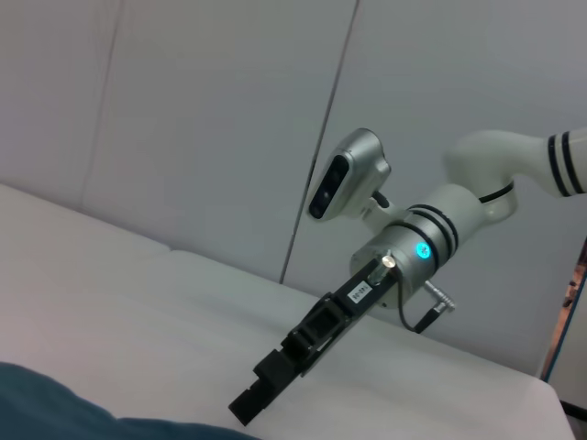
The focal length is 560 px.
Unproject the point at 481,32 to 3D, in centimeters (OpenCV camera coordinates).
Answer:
(26.9, -26.6, 78.4)

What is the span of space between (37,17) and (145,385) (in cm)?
76.1

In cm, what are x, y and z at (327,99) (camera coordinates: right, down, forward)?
(6.1, -18.9, 84.6)

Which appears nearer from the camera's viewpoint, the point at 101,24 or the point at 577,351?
the point at 101,24

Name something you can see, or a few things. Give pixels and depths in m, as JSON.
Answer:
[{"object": "shirt", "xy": [46, 412], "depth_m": 0.397}]

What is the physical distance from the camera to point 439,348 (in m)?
0.792

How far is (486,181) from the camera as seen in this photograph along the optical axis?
1.830 feet

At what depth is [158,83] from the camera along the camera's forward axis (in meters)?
0.919

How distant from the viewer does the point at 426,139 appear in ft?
2.674

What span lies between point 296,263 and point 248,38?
0.360 meters

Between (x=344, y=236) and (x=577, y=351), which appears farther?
(x=577, y=351)

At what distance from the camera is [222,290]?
2.552 ft

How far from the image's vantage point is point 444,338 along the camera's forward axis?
2.735 feet

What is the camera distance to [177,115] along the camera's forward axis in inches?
36.05

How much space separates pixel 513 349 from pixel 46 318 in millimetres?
628

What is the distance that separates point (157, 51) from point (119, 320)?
50.3 cm

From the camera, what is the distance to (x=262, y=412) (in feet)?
1.594

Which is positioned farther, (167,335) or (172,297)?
(172,297)
